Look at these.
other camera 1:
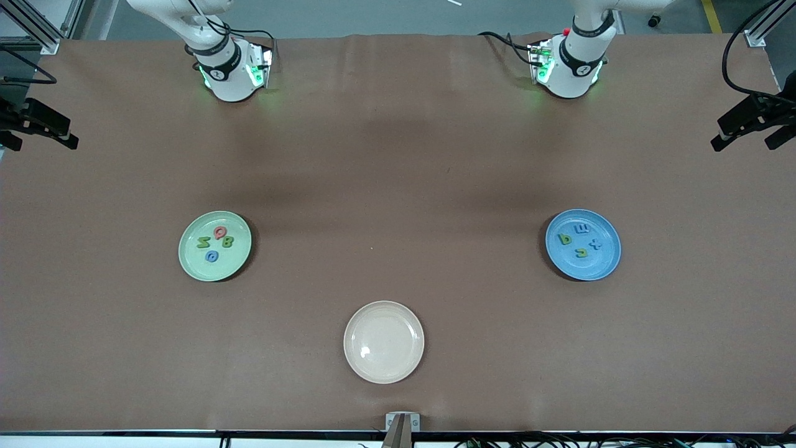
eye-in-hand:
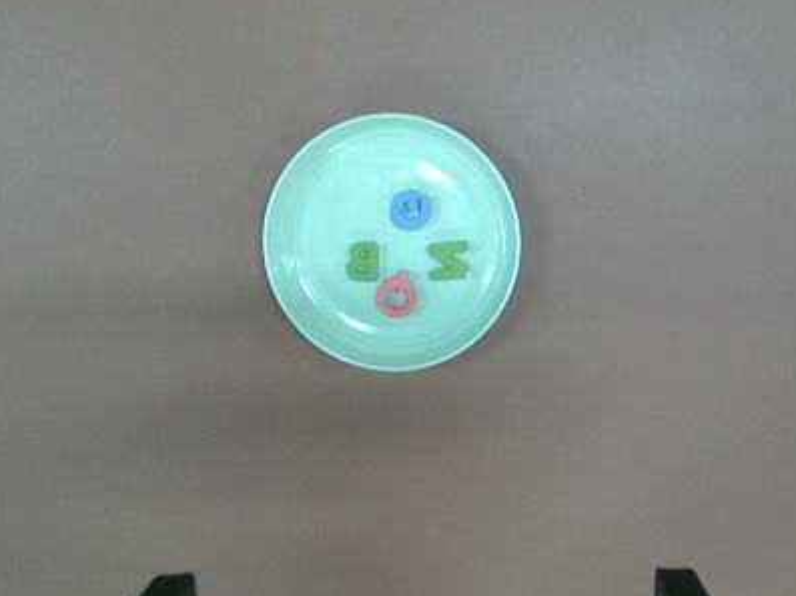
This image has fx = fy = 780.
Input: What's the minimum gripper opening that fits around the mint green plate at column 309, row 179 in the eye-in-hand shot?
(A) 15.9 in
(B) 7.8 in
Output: (B) 7.8 in
